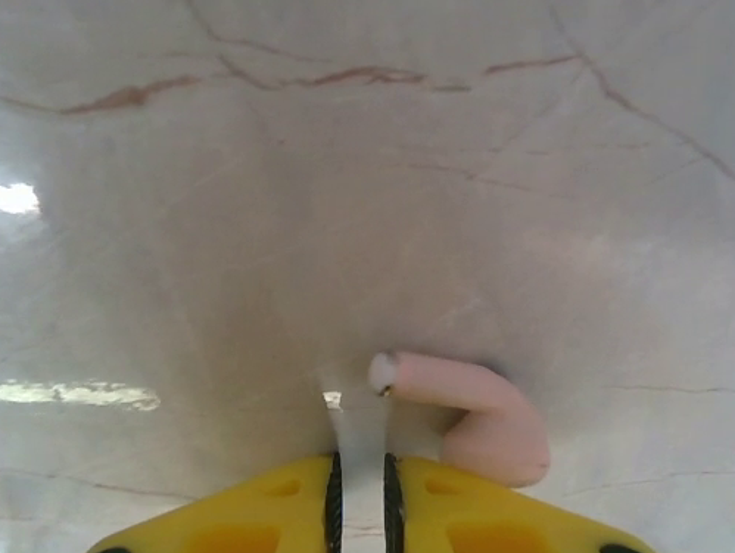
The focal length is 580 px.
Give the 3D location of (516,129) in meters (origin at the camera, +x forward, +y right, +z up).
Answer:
(0.064, 0.016, 0.016)

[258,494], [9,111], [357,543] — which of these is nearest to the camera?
[9,111]

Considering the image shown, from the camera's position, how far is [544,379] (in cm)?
9.0

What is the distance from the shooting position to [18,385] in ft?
0.235

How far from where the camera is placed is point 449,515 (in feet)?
0.230

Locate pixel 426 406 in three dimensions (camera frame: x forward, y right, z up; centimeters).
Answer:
(8.8, 0.9, -1.9)

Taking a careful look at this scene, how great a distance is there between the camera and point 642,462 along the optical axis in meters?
0.109

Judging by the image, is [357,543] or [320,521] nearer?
[320,521]

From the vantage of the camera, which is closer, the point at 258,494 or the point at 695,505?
the point at 258,494

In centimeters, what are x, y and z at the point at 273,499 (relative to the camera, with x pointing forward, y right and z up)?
(7.5, -1.2, -2.9)

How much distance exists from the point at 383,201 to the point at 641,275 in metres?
0.040

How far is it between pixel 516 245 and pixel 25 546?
0.289 feet

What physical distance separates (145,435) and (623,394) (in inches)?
2.95

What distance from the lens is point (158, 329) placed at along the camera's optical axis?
7.1 centimetres

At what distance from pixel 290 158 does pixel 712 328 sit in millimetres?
71

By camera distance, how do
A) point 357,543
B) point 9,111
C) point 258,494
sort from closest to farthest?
point 9,111, point 258,494, point 357,543

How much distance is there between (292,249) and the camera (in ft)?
0.222

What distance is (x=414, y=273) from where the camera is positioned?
7.3 centimetres

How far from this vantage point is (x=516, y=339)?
0.274 feet

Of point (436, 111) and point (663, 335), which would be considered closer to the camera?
point (436, 111)

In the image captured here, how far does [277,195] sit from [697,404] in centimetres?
8.3

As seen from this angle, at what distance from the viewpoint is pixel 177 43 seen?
5.2 cm

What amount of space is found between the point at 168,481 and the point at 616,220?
74 millimetres
